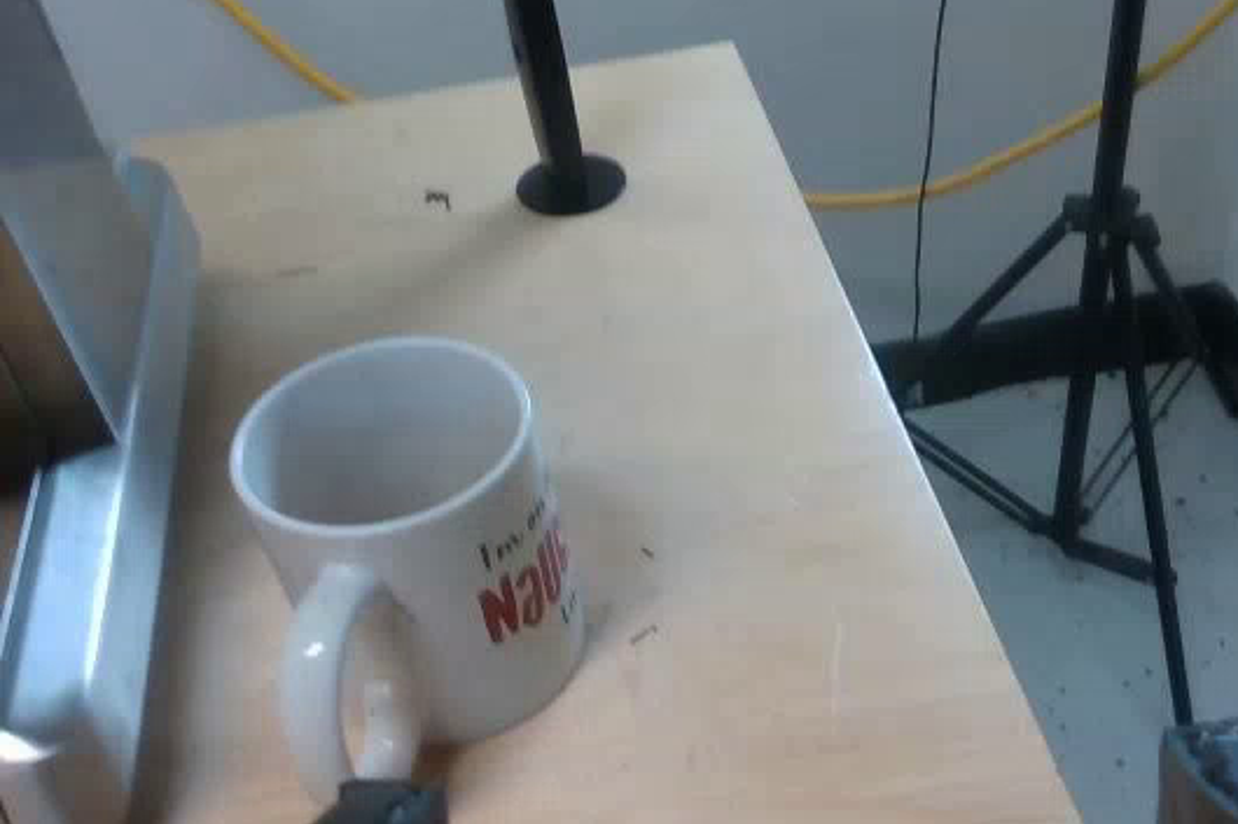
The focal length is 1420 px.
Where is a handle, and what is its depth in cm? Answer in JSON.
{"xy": [344, 591], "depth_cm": 36.2}
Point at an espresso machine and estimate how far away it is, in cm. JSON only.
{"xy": [96, 229], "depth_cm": 48.7}
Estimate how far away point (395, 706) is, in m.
0.40
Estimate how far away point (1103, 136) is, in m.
1.13
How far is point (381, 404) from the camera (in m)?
0.43
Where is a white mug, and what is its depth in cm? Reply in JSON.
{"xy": [391, 482], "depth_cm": 44.3}
